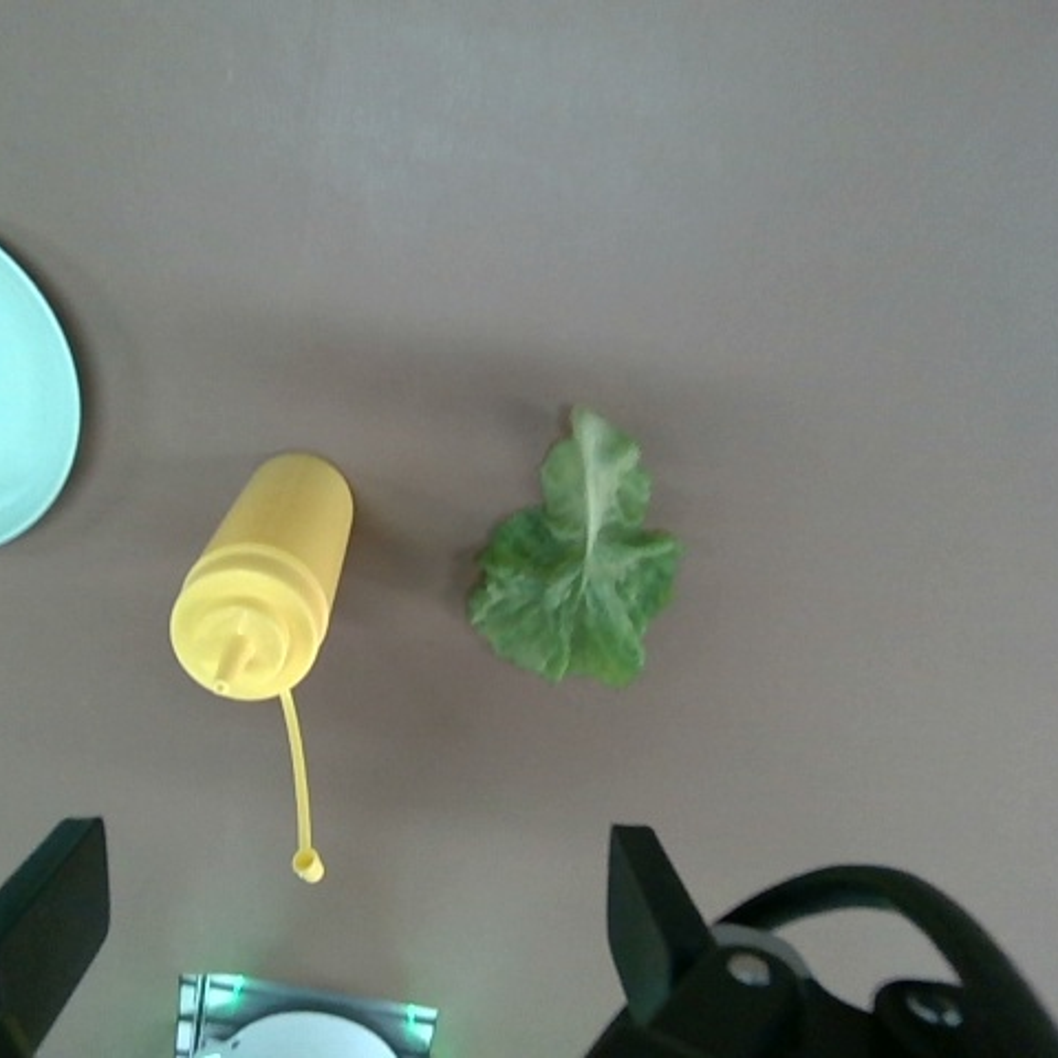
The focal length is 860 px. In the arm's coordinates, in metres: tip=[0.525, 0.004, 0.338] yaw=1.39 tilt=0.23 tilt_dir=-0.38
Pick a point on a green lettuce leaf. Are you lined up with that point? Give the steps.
Green lettuce leaf: pixel (576, 583)
Going straight down, the gripper lands at: (423, 438)
Gap right in the picture ≈ 0.088 m
Gap up in the picture ≈ -0.081 m
Picture right, in the arm's axes = (cos(yaw), sin(yaw)) = (cos(1.39), sin(1.39)) = (0.180, 0.984)
Picture up, in the arm's axes = (-sin(yaw), cos(yaw)) = (-0.984, 0.180)
Move = gap right × picture right + gap up × picture up = 0.088 × (0.180, 0.984) + (-0.081) × (-0.984, 0.180) = (0.096, 0.072) m
New position = tip + move = (0.525, 0.004) + (0.096, 0.072) = (0.621, 0.076) m
Distance to move = √(0.096² + 0.072²) = 0.120 m
Lined up (within 0.02 m)? 0.120 ≥ 0.02, so no
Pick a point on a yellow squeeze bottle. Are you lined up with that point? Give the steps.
Yellow squeeze bottle: pixel (252, 607)
Going straight down, the gripper lands at: (423, 438)
Gap right in the picture ≈ -0.063 m
Gap up in the picture ≈ -0.028 m
Picture right, in the arm's axes = (cos(yaw), sin(yaw)) = (cos(1.39), sin(1.39)) = (0.180, 0.984)
Picture up, in the arm's axes = (-sin(yaw), cos(yaw)) = (-0.984, 0.180)
Move = gap right × picture right + gap up × picture up = -0.063 × (0.180, 0.984) + (-0.028) × (-0.984, 0.180) = (0.016, -0.067) m
New position = tip + move = (0.525, 0.004) + (0.016, -0.067) = (0.541, -0.063) m
Distance to move = √(0.016² + (-0.067)²) = 0.069 m
Lined up (within 0.02 m)? 0.069 ≥ 0.02, so no
